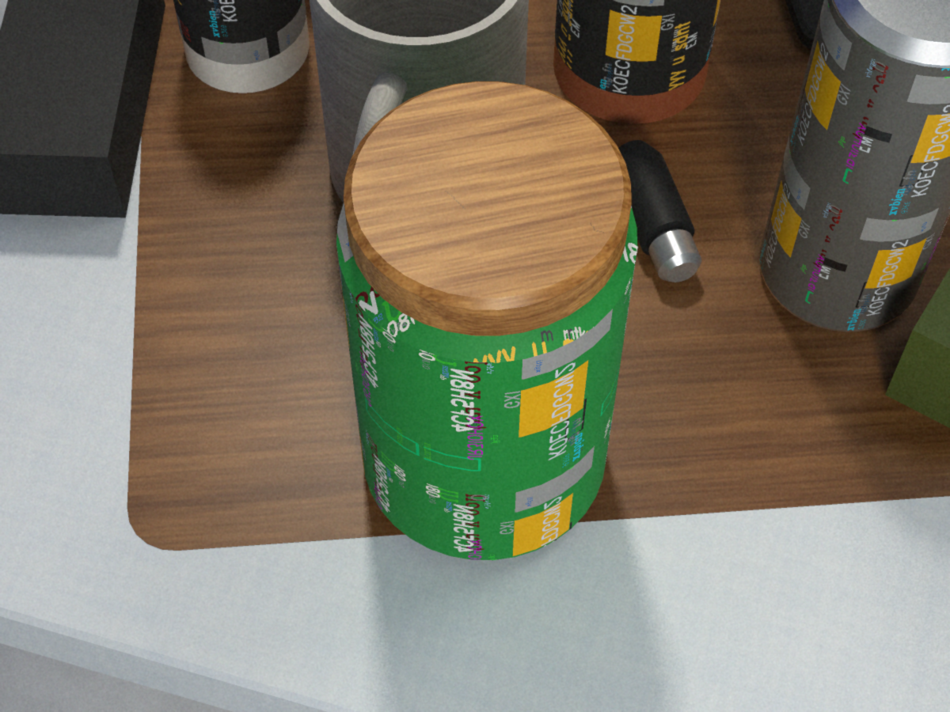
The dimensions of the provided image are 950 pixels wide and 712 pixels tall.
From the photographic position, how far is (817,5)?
1.943ft

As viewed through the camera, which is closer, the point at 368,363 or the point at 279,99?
the point at 368,363

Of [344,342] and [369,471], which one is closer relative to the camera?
[369,471]

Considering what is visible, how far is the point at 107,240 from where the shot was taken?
0.546 metres

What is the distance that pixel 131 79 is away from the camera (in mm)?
552

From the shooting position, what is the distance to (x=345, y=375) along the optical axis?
0.518 metres

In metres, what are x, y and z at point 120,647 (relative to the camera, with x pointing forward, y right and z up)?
(0.471, -0.103, -0.085)

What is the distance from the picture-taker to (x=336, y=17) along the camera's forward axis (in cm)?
47.2

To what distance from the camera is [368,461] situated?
0.470 metres

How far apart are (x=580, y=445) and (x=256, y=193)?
0.176 metres

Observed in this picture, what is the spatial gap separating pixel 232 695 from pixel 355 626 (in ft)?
0.137

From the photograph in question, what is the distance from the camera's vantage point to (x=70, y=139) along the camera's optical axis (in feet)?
1.729

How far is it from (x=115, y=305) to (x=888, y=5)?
262 millimetres

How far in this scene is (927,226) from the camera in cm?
48.0

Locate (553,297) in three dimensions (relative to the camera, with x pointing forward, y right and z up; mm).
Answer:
(372, 18, 13)

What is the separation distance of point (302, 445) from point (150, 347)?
6.3 centimetres

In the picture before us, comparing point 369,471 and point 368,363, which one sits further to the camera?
point 369,471
